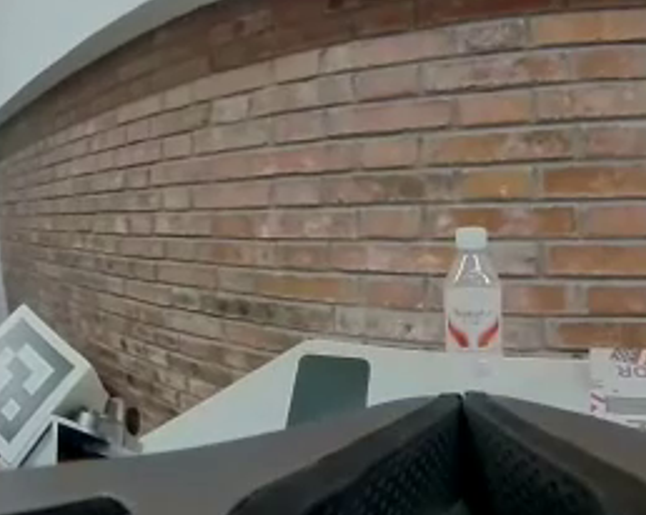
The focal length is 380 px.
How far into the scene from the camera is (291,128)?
706mm

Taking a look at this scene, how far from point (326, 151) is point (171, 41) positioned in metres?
0.566

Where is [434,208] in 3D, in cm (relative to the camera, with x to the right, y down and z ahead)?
(17.1, -7.6, 57.2)

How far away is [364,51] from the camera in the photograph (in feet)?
1.963

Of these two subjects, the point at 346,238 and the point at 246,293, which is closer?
the point at 346,238

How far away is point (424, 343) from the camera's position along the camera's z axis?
623 mm

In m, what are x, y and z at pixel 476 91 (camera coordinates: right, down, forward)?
(0.221, -0.254, 0.503)

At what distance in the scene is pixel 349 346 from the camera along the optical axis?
0.692 m

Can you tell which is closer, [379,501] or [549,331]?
[379,501]

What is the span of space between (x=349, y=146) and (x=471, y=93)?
0.228m

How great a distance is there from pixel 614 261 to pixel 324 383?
0.450 metres

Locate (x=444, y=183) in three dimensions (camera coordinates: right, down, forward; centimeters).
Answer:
(18.3, -11.4, 55.6)

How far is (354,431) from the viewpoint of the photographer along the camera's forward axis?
0.311ft

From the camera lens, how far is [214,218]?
85.9 centimetres

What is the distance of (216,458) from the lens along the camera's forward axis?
8.4 centimetres

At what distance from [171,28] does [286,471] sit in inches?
42.41

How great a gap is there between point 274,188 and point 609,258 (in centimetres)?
60.4

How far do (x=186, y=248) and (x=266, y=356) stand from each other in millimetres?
314

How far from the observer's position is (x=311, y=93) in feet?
2.197

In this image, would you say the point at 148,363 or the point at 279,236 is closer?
the point at 279,236

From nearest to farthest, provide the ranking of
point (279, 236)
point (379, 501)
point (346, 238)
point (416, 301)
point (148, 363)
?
point (379, 501), point (416, 301), point (346, 238), point (279, 236), point (148, 363)

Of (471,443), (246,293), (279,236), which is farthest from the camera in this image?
(246,293)

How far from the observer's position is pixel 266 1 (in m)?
0.704
